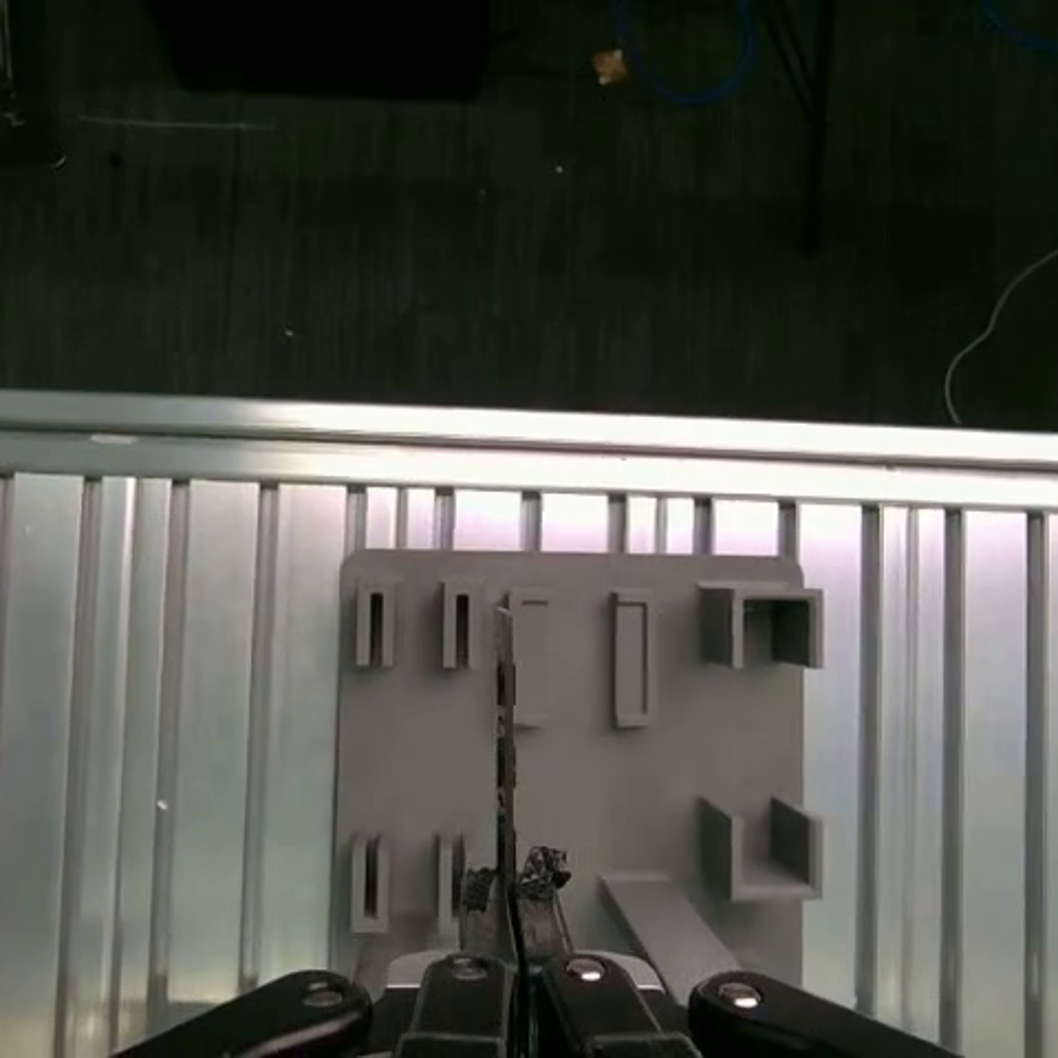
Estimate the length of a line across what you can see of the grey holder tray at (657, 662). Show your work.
Actual span ≈ 20.6 cm
Edge pixels: (338, 770), (801, 779)
Span in the image = √((801 − 338)² + (779 − 770)²) = 463 px
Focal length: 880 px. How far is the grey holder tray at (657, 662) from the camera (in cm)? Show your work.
Distance from the camera = focal length × actual span ÷ span in the image = 880 × 20.6 ÷ 463 = 39.2 cm
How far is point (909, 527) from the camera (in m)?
0.41
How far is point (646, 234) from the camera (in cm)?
120.4
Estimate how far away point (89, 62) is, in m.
1.19
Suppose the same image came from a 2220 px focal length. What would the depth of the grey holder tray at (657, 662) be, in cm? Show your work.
Distance from the camera = focal length × actual span ÷ span in the image = 2220 × 20.6 ÷ 463 = 98.8 cm
